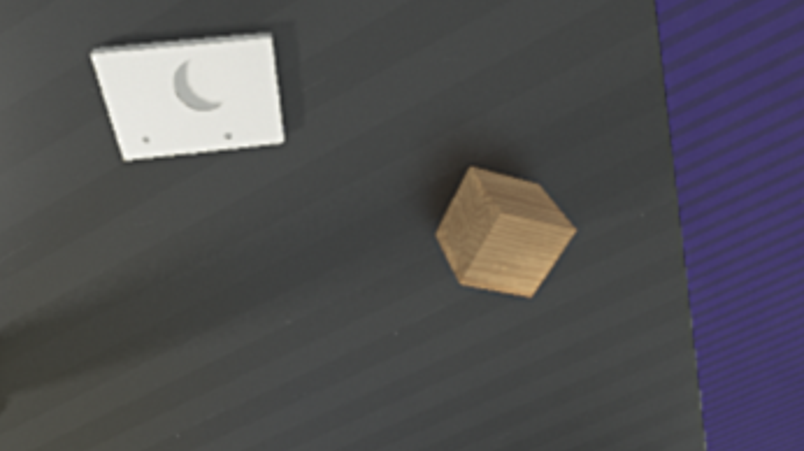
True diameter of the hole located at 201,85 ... 2.9 cm
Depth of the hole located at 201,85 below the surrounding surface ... 0.5 cm
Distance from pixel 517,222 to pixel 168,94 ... 20.7 cm
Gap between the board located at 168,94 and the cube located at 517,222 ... 12.3 cm
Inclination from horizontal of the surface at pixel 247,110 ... 0 deg
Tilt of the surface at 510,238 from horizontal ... 0 deg
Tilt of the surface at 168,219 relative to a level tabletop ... 0 deg
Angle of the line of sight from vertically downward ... 37 deg
